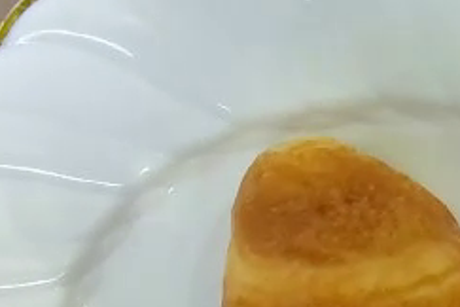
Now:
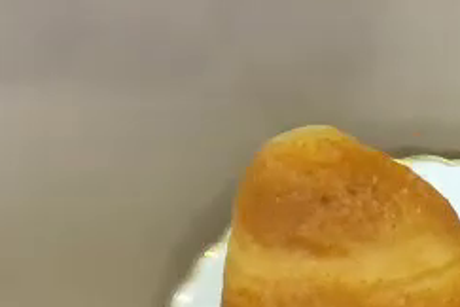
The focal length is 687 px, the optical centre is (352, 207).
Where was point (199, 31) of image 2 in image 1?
out of view
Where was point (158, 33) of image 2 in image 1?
out of view
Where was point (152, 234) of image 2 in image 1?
out of view
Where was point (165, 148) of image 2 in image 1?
out of view
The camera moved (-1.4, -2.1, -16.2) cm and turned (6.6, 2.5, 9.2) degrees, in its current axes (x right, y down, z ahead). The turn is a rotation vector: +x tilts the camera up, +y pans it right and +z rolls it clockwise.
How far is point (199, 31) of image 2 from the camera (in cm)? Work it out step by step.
In image 1: out of view, so can't triangulate
Depth ≈ 25.0 cm
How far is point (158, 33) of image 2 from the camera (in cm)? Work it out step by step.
In image 1: out of view, so can't triangulate
Depth ≈ 24.8 cm
